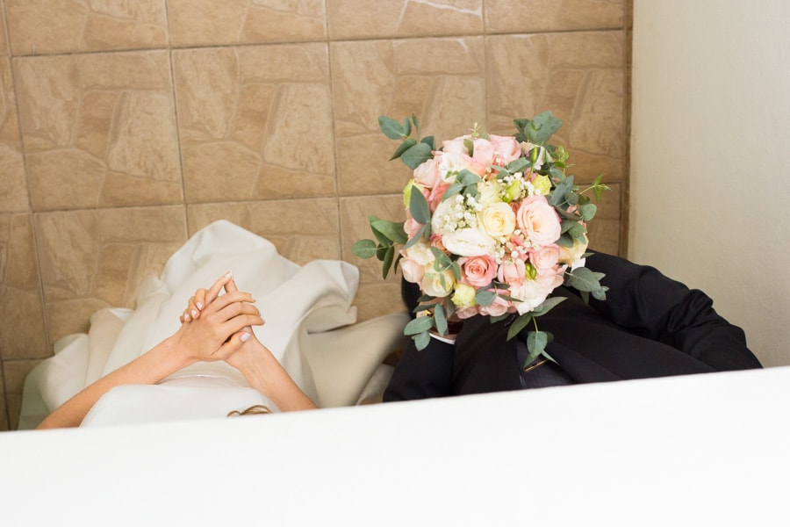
Question: what is distance of the groom at pixel x=581, y=340 to the camera
Reply in plain English.
Answer: The groom at pixel x=581, y=340 lies at roughly 1.86 m from the camera.

Question: What's the range from the camera to the bridal bouquet at pixel x=486, y=227? Reply in plain English.
Answer: From the viewpoint of this photo, the bridal bouquet at pixel x=486, y=227 is 1.58 m away.

Question: How far does the point at x=446, y=123 lie from the point of view of this shot? Reply in plain English.
Answer: From where the picture was taken, the point at x=446, y=123 is about 2.46 m away.

Question: From the camera's point of view, is the point at x=499, y=285 or the point at x=625, y=271 farther away? Reply in plain English.
Answer: Of the point at x=625, y=271 and the point at x=499, y=285, the more remote from the camera is the point at x=625, y=271.

Question: The point at x=160, y=155 is how far from the camera? Reply in plain English.
Answer: The range from the camera to the point at x=160, y=155 is 2.46 m.

Question: Determine the distance from the bridal bouquet at pixel x=486, y=227 to the groom at pixel x=581, y=340. Reply in plain English.
Answer: The 3D distance between the bridal bouquet at pixel x=486, y=227 and the groom at pixel x=581, y=340 comes to 0.38 m.

